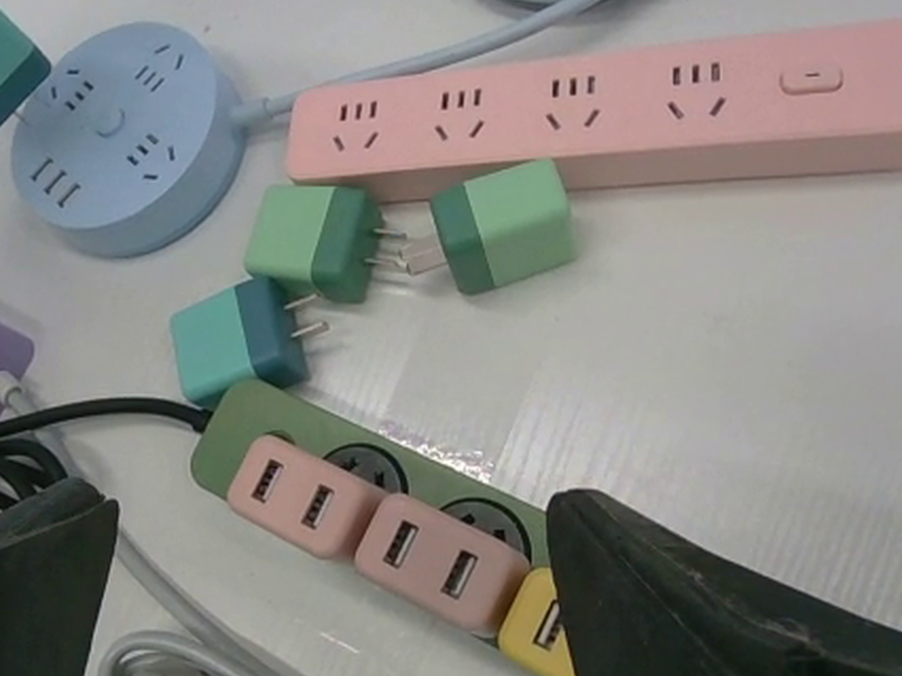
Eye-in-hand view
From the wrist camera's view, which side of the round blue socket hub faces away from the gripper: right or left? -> Left
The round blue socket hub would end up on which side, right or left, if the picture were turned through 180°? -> Right
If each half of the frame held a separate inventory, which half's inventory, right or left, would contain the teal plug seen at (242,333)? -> Left
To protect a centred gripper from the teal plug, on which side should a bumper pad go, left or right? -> Left
